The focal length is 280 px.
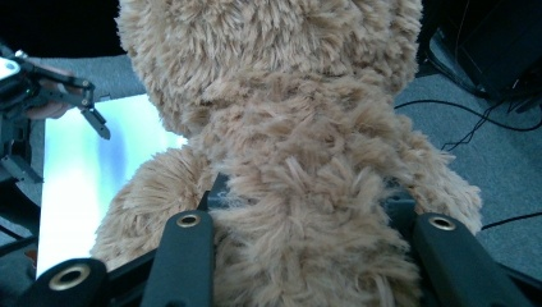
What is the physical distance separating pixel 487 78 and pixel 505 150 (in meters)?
0.36

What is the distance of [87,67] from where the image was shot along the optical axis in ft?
4.72

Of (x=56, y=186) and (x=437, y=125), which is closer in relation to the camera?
(x=56, y=186)

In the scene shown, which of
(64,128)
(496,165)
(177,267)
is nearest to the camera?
(177,267)

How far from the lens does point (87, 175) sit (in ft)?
1.54

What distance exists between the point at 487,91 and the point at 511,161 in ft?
1.22

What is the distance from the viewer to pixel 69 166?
47.4cm

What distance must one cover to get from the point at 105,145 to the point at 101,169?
0.05m

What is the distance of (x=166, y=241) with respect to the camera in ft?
0.20

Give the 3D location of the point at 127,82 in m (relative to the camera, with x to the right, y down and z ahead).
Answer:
(-0.730, -0.361, 1.407)

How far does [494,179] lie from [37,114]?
5.168 feet

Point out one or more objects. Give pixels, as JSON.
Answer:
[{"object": "fur", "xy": [307, 197]}]

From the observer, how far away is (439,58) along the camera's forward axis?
153.0 centimetres

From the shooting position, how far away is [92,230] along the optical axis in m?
0.43

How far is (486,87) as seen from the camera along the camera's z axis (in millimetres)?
1389

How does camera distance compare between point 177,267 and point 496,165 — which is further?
point 496,165

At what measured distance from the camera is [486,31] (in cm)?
131.1

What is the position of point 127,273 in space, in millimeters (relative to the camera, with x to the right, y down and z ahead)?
(-32, 27, 62)
